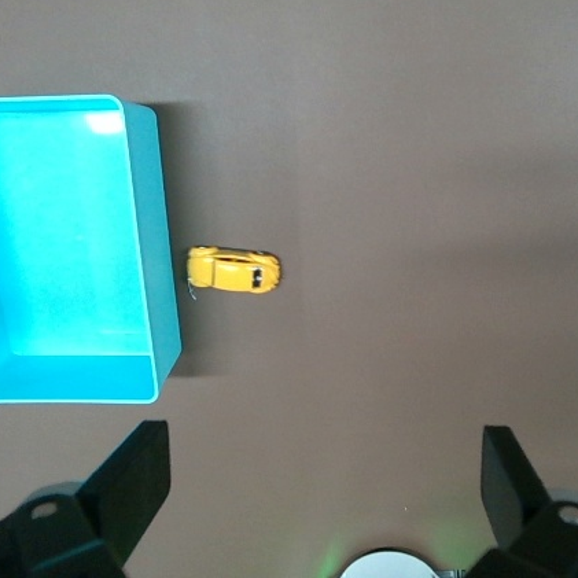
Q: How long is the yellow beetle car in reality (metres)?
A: 0.107 m.
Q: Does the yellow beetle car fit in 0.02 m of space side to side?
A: No.
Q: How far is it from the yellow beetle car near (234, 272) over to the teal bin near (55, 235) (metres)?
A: 0.226 m.
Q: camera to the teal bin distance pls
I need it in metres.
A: 0.634 m.
